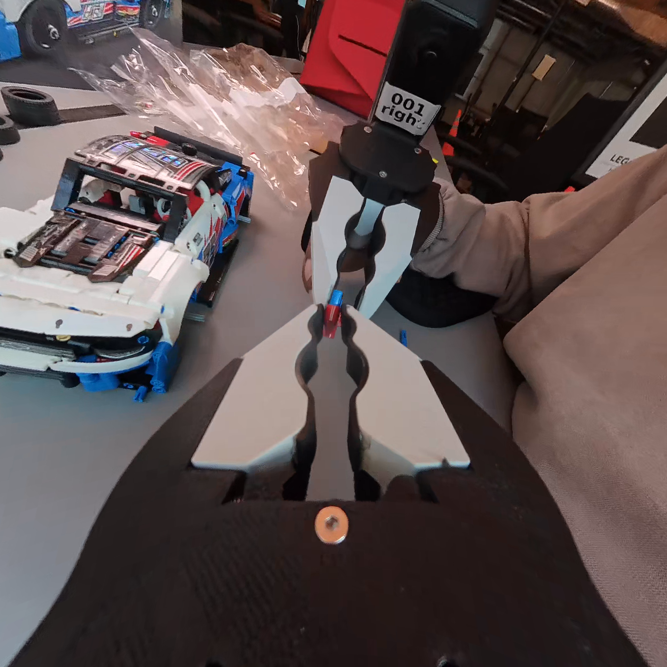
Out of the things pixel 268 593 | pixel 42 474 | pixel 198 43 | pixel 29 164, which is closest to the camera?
pixel 268 593

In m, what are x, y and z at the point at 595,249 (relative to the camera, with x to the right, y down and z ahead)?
(0.263, -0.085, 0.281)

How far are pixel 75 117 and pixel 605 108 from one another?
4.725ft

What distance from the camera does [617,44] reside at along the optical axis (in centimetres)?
401.0

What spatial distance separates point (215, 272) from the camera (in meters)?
0.245

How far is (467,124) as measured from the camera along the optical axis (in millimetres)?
4538

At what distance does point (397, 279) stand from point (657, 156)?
0.965 ft

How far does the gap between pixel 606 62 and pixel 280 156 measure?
6.596 metres

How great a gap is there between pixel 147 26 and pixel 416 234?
22.84 inches

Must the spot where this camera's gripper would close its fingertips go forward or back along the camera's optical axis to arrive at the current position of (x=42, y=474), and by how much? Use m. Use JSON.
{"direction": "back", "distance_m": 0.024}

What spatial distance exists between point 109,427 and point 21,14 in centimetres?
52.9

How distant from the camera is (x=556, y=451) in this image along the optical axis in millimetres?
198

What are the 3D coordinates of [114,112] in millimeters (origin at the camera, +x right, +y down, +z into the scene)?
(-312, -315, 399)

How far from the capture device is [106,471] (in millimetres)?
137

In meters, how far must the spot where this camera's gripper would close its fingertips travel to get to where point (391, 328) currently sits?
0.144

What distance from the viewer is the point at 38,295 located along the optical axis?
5.33 inches

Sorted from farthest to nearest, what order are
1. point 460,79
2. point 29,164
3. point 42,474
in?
point 29,164
point 460,79
point 42,474

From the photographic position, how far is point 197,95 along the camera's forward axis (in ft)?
1.292

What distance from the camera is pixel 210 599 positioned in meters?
0.042

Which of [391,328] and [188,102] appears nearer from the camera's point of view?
[391,328]

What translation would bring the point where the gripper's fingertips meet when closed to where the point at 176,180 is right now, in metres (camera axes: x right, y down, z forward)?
(-0.113, -0.096, 0.049)

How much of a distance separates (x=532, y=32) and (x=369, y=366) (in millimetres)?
6950

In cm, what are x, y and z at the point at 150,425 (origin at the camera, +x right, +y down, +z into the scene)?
(-10.3, 5.1, 15.7)

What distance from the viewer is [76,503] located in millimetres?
127

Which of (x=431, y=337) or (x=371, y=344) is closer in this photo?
(x=371, y=344)

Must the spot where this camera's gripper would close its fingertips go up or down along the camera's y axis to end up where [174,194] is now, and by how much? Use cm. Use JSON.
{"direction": "up", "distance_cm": 8.2}
